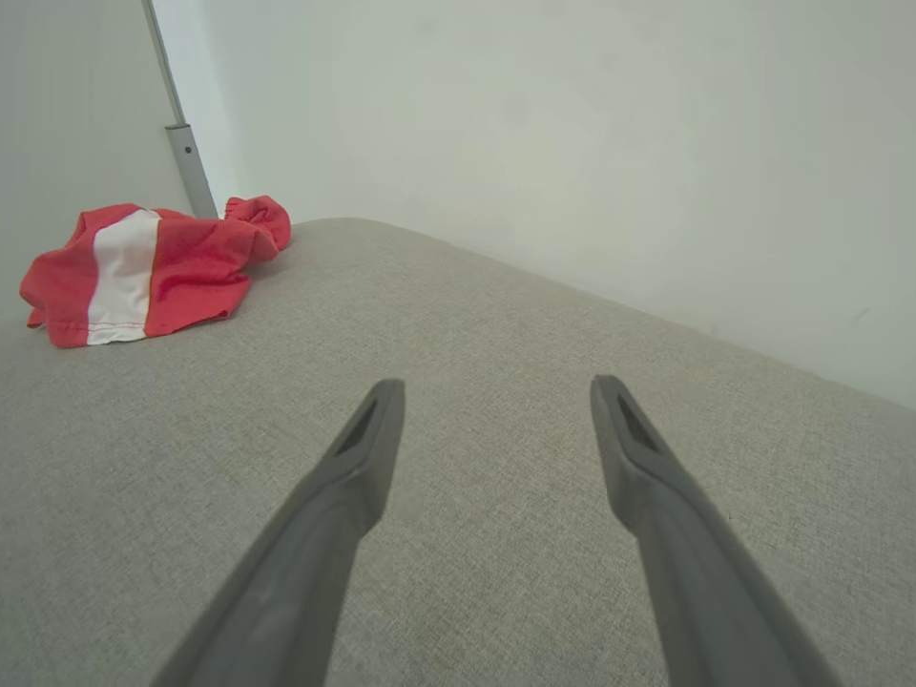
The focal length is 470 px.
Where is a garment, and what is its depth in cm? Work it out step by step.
Position in the image: (144, 278)
Edges: (149, 210), (164, 334)
Span in the image = sqrt((164 - 149)^2 + (334 - 210)^2) = 125 px
Actual span: about 9.6 cm
Depth = focal length * actual span / span in the image = 470 * 9.6 / 125 = 36.1 cm
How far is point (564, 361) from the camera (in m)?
0.315
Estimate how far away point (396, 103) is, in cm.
65.3
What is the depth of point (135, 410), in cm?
27.2
